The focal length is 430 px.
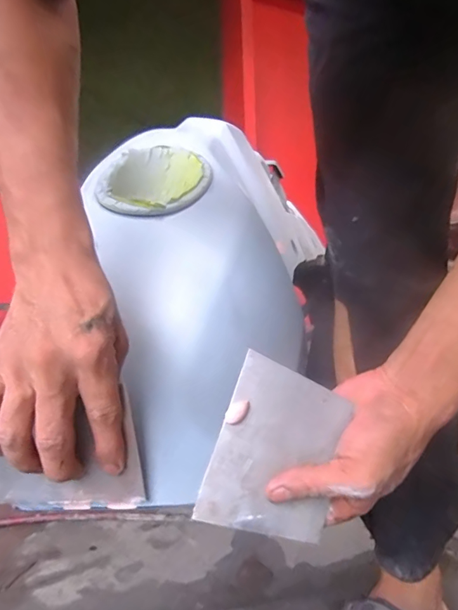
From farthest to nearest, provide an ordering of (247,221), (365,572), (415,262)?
(365,572)
(247,221)
(415,262)

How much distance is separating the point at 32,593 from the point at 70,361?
540mm

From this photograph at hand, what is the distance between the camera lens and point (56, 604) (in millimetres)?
595

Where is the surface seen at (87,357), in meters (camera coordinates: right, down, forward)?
(-0.088, 0.033, 0.269)

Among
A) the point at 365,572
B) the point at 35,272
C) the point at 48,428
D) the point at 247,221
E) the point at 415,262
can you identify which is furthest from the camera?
the point at 365,572

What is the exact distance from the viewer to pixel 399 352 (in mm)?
320

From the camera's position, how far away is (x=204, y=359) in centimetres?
37.9

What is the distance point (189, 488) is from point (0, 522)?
2.162 feet

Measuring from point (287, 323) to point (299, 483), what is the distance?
0.202 meters

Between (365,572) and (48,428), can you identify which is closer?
(48,428)

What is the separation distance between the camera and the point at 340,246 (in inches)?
15.21

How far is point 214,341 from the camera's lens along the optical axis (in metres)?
0.391

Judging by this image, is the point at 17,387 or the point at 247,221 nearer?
the point at 17,387

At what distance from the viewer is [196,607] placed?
0.594 m

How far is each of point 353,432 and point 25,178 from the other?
29.1 cm

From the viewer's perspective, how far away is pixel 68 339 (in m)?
0.271

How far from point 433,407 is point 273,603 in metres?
0.465

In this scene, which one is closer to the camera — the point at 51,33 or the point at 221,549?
the point at 51,33

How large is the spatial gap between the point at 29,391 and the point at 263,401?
15.9cm

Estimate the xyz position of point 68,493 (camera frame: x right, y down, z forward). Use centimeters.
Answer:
(-11.5, 13.5, 31.1)

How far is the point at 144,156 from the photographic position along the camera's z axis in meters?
0.582

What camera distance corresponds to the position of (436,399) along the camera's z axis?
287 mm

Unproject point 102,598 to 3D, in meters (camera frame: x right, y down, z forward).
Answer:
(-0.177, 0.411, 0.605)
